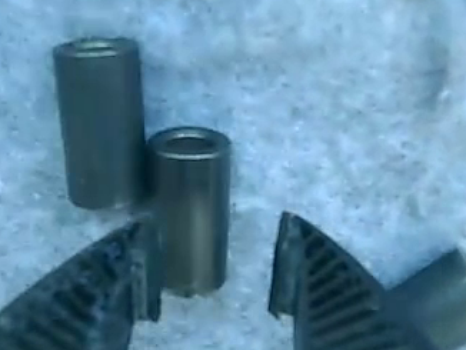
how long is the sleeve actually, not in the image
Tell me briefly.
From one end to the other, the sleeve is roughly 0.038 metres.
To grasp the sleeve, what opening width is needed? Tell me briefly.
Side to side, the width of the sleeve is about 0.016 metres.
